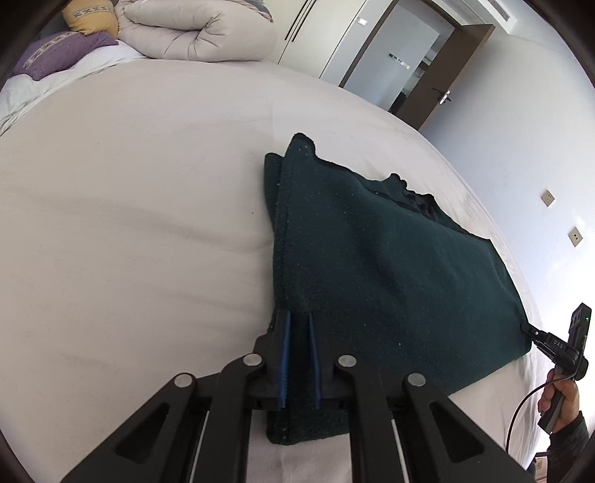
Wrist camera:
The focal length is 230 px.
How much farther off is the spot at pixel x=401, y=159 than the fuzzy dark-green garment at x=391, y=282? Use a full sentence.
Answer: Taking the fuzzy dark-green garment at x=391, y=282 as the reference, the spot at pixel x=401, y=159 is farther away by 34.0 cm.
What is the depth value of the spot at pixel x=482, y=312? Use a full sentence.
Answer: From the viewpoint of this photo, the spot at pixel x=482, y=312 is 20.2 cm away.
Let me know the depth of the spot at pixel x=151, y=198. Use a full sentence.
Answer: The z-distance from the camera to the spot at pixel x=151, y=198 is 15.3 cm.
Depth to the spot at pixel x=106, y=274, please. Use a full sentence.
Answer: In this image, the depth of the spot at pixel x=106, y=274 is roughly 10.9 cm.
